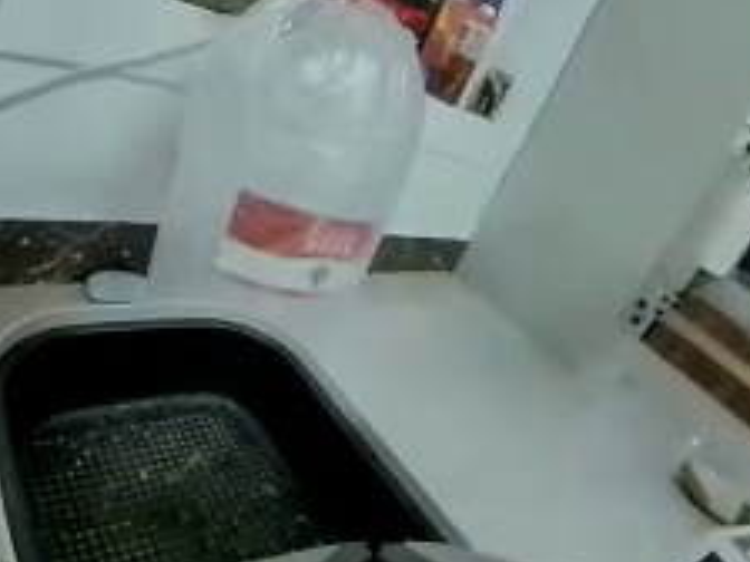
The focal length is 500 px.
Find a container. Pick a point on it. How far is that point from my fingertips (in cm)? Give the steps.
Where the fingertips would meet: at (406, 524), depth ≈ 11.0 cm
Container: at (299, 128), depth ≈ 46.0 cm
Forward = object depth − fingertip depth = 46.0 − 11.0 = 35.0 cm
Right of the fingertips ≈ -7.6 cm
Down from the fingertips ≈ -20.8 cm
Straight-line distance = √(forward² + right² + down²) = √(35.0² + (-7.6)² + (-20.8)²) = 41.4 cm
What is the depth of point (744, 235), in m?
1.644
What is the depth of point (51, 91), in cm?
48.4
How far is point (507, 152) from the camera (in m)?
1.193
